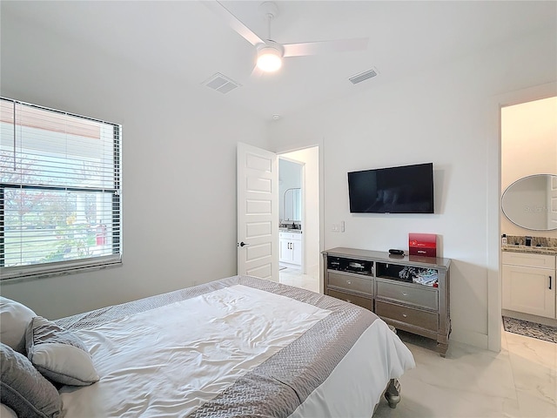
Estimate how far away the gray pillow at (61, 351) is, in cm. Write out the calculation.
Endpoints: (25, 338), (99, 377)
Actual size ≈ 31.5 cm
Size in the image = sqrt((99 - 25)^2 + (377 - 338)^2) = 84 px
Focal length ≈ 240 px
Depth = focal length * actual size / size in the image = 240 * 31.5 / 84 = 90.0 cm
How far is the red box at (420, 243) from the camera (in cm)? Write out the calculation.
Endpoints: (408, 245), (437, 245)
Actual size ≈ 31.3 cm
Size in the image = 437 - 408 = 29 px
Depth = focal length * actual size / size in the image = 240 * 31.3 / 29 = 259.0 cm
